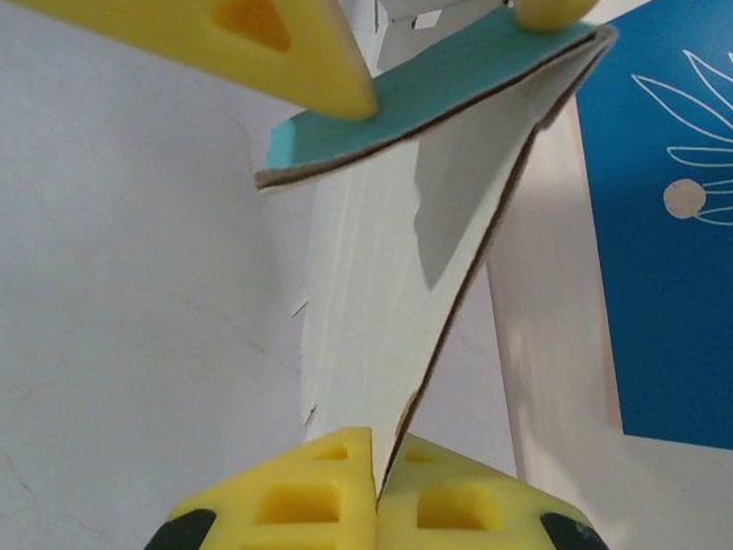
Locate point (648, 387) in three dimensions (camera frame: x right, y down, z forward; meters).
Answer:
(0.279, 0.111, 0.509)

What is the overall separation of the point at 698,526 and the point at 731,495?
0.157 feet

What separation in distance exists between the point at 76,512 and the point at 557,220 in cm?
51.1

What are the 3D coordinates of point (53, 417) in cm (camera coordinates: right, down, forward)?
(-20.3, 9.3, 33.5)

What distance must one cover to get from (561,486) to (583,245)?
27.8 cm

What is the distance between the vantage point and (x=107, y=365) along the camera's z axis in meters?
0.357

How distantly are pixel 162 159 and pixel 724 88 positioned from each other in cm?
47.2

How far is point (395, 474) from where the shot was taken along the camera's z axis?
73mm

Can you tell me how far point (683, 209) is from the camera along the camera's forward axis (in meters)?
0.470

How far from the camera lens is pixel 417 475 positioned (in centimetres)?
7.3

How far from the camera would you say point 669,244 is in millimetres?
482

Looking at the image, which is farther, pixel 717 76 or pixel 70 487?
pixel 717 76

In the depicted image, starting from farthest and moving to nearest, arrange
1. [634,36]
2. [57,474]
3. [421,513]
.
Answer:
[634,36] → [57,474] → [421,513]

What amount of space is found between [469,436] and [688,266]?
0.280 meters

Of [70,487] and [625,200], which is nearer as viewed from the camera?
[70,487]

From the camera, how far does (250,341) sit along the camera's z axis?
42.5 cm

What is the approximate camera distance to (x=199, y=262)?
0.405 metres

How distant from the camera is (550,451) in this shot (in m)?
0.601

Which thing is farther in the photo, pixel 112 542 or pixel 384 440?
pixel 112 542

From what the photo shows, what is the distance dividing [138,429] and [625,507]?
0.482m

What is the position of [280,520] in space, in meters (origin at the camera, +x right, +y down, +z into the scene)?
(-0.012, 0.034, 0.072)

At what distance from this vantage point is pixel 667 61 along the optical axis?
1.540 feet

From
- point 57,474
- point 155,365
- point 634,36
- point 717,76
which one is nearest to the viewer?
point 57,474
